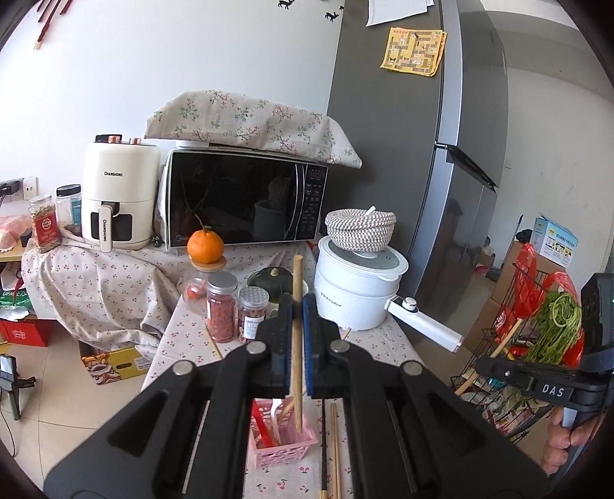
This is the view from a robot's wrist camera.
**Question:** Now determine: pixel column 147, row 245 or pixel column 369, row 160, which is farther from the camera?
**Answer:** Pixel column 369, row 160.

**Question:** Now determine: pixel column 355, row 54 or pixel column 119, row 339, which is farther from the camera?
**Answer:** Pixel column 355, row 54.

**Question:** For this image, determine the depth of pixel column 383, row 215. Roughly is fine.
**Answer:** About 508 mm.

